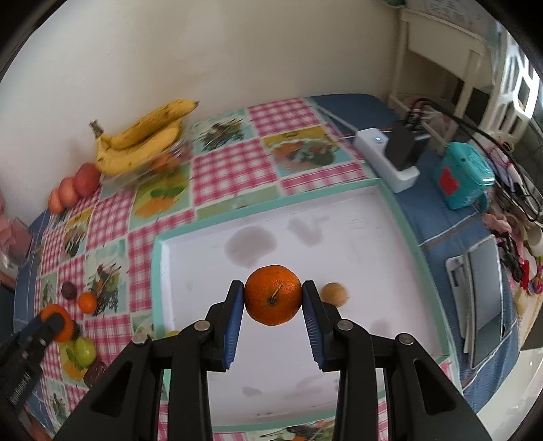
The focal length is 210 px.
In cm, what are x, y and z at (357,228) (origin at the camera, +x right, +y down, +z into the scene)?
(10.5, -0.5, 23.8)

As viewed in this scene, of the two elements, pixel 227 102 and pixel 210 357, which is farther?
pixel 227 102

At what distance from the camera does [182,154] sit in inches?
12.36

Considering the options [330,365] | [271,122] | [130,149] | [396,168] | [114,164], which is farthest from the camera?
[271,122]

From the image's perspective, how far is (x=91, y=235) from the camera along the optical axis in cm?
29.0

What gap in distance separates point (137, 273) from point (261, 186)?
0.217 meters

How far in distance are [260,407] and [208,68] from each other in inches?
21.49

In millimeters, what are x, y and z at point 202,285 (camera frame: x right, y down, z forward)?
(-79, 61, 229)

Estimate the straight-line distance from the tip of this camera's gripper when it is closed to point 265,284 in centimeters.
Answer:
1.9

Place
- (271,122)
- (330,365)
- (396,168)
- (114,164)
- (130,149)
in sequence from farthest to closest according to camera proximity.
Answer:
(271,122), (130,149), (114,164), (396,168), (330,365)

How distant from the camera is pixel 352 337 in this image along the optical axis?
0.069 meters

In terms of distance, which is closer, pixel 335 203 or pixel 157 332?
pixel 157 332

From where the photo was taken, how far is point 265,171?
0.957 feet

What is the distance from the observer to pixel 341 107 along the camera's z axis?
0.378 m

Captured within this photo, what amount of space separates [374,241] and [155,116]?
0.383 metres

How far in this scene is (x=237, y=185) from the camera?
0.939 ft

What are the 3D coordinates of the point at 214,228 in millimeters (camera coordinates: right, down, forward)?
(-69, -6, 250)

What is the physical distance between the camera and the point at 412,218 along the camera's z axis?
24.0cm

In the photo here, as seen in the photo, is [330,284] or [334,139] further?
[334,139]

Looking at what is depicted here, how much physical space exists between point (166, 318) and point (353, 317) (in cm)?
20.8

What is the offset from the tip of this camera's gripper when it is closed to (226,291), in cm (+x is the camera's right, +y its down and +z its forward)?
(-5.0, 2.9, 9.4)

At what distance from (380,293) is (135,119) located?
1.808ft

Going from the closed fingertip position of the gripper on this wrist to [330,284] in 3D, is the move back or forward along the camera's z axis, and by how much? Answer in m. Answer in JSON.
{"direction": "forward", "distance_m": 0.068}

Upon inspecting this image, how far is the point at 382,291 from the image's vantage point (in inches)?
7.92

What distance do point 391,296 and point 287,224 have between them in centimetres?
15.0

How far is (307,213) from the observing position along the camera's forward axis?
0.255 metres

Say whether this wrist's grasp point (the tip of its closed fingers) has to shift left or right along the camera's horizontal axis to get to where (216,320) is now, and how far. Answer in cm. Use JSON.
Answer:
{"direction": "left", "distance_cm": 2.5}
